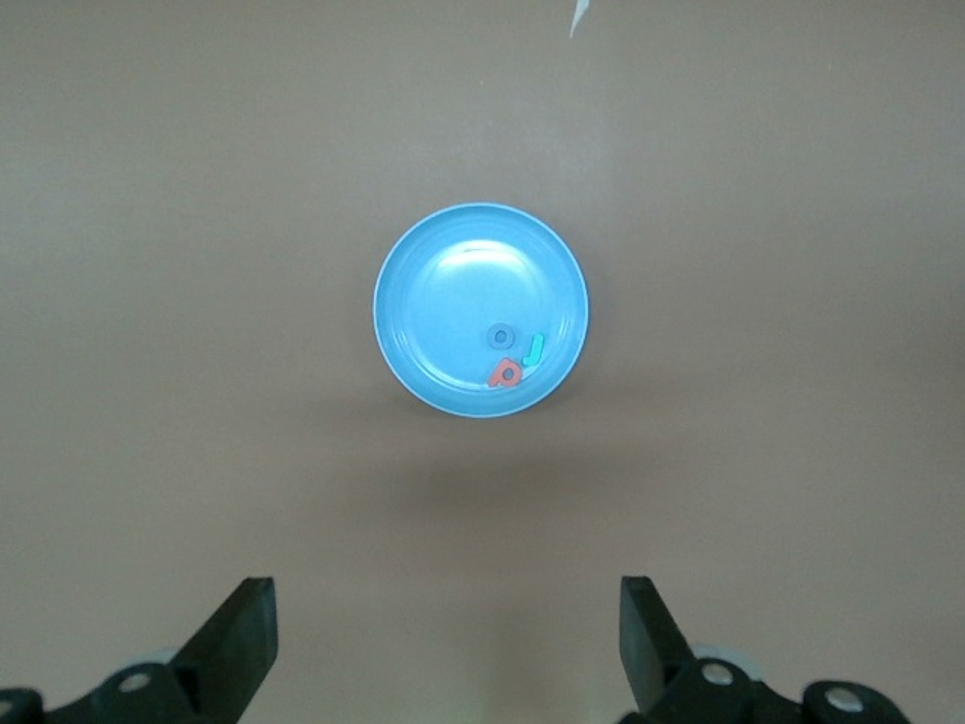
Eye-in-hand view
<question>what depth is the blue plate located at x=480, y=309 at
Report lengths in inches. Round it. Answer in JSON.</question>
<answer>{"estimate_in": 22}</answer>
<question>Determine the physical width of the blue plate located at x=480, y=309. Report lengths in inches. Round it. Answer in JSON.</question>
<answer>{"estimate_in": 8}</answer>
